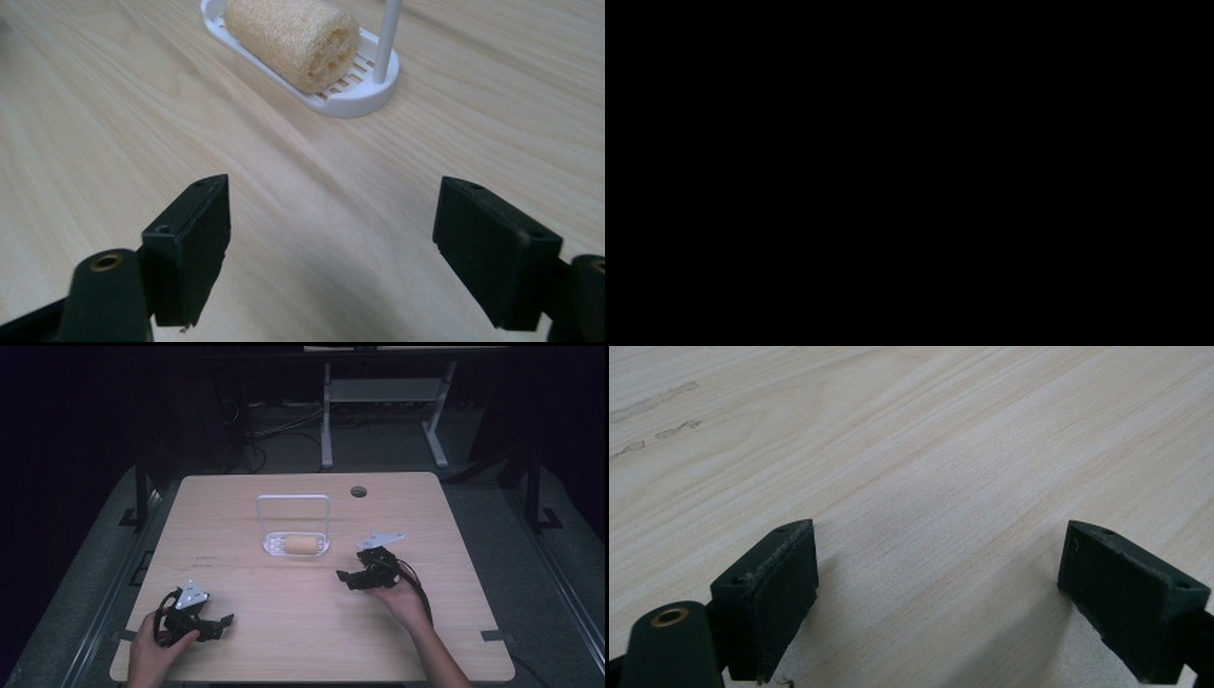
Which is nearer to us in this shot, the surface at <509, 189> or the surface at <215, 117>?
the surface at <509, 189>
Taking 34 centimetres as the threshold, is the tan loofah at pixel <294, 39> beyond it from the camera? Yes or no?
no
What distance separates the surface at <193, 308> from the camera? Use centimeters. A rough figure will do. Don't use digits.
seven centimetres
